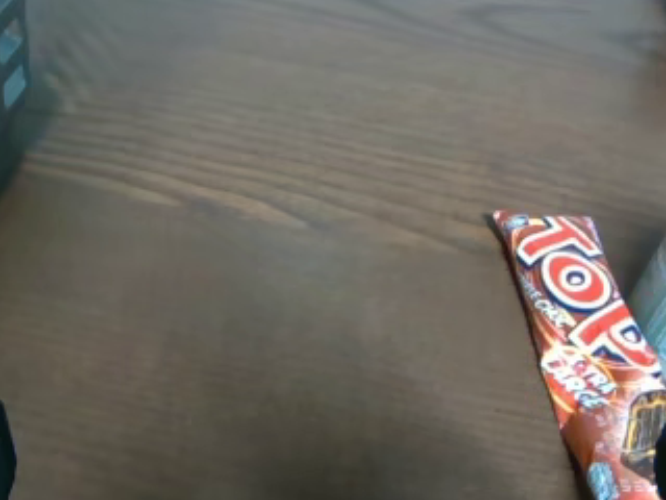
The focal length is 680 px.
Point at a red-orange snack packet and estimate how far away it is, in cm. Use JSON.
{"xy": [612, 403], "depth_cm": 24.5}
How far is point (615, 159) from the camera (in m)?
0.39
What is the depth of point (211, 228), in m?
0.32
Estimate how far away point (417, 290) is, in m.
0.30
